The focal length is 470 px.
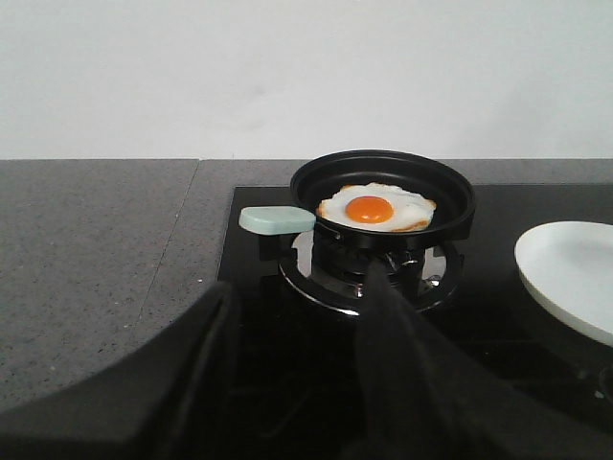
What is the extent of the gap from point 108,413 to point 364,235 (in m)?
0.309

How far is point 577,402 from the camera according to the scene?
330 mm

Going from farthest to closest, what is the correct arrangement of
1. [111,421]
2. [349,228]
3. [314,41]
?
[314,41] → [349,228] → [111,421]

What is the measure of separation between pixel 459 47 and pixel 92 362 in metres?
0.570

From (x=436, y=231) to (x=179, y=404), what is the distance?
316mm

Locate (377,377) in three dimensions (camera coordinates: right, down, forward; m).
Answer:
(0.015, 0.037, 0.103)

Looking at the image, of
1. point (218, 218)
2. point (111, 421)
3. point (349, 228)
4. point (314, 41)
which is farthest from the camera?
point (314, 41)

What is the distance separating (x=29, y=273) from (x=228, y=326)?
426 millimetres

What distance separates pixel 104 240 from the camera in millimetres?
503

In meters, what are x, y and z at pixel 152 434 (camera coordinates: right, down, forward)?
(-0.020, 0.029, 0.061)

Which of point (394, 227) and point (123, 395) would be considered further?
point (394, 227)

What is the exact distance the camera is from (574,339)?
0.384 meters

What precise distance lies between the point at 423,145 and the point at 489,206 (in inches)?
6.49

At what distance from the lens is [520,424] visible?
0.063 metres

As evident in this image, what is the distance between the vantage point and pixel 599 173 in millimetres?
687

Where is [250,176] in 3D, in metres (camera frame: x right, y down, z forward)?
(-0.079, -0.044, 0.649)

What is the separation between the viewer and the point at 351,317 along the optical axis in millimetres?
396

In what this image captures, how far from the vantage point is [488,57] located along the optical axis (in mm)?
649

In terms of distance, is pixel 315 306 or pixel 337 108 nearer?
pixel 315 306

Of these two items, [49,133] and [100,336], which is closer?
[100,336]

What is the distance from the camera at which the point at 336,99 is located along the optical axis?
0.665 meters

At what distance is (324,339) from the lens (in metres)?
0.377

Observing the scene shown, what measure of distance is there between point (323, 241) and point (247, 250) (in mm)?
92
